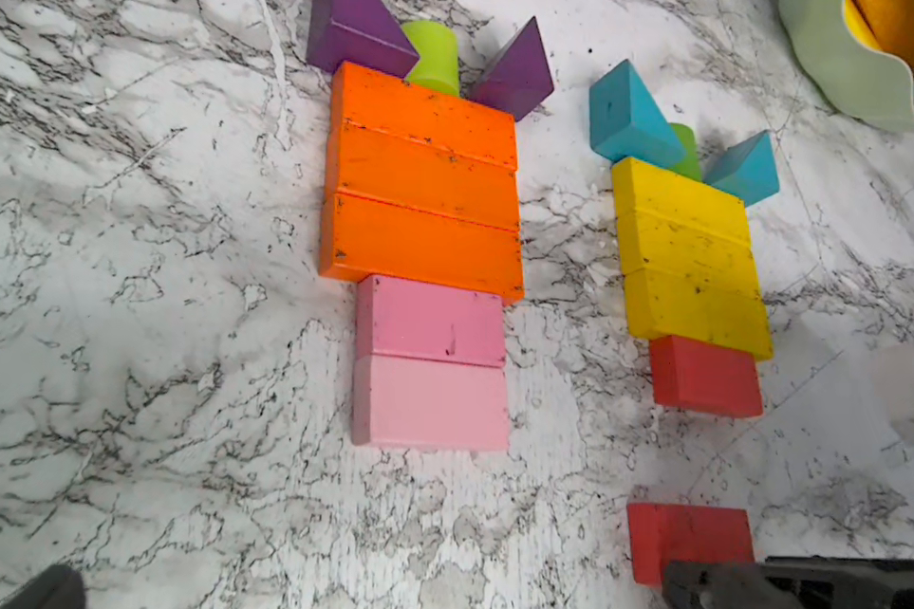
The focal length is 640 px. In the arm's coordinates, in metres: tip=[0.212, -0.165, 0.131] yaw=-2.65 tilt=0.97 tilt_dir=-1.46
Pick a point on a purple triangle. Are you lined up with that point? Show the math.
Purple triangle: at (356, 31)
Going straight down, the gripper lands at: (191, 557)
Gap right in the picture ≈ 0.038 m
Gap up in the picture ≈ 0.181 m
Picture right, in the arm's axes = (cos(yaw), sin(yaw)) = (cos(-2.65), sin(-2.65)) = (-0.882, -0.472)
Picture up, in the arm's axes = (-sin(yaw), cos(yaw)) = (0.472, -0.882)
Move = gap right × picture right + gap up × picture up = 0.038 × (-0.882, -0.472) + 0.181 × (0.472, -0.882) = (0.052, -0.178) m
New position = tip + move = (0.212, -0.165) + (0.052, -0.178) = (0.264, -0.343) m
Distance to move = √(0.052² + (-0.178)²) = 0.185 m
Lined up (within 0.02 m)? 0.185 ≥ 0.02, so no
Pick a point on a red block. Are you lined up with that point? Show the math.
Red block: at (703, 376)
Going straight down, the gripper lands at: (191, 557)
Gap right in the picture ≈ 0.228 m
Gap up in the picture ≈ 0.070 m
Picture right, in the arm's axes = (cos(yaw), sin(yaw)) = (cos(-2.65), sin(-2.65)) = (-0.882, -0.472)
Picture up, in the arm's axes = (-sin(yaw), cos(yaw)) = (0.472, -0.882)
Move = gap right × picture right + gap up × picture up = 0.228 × (-0.882, -0.472) + 0.070 × (0.472, -0.882) = (-0.168, -0.169) m
New position = tip + move = (0.212, -0.165) + (-0.168, -0.169) = (0.044, -0.334) m
Distance to move = √((-0.168)² + (-0.169)²) = 0.238 m
Lined up (within 0.02 m)? 0.238 ≥ 0.02, so no
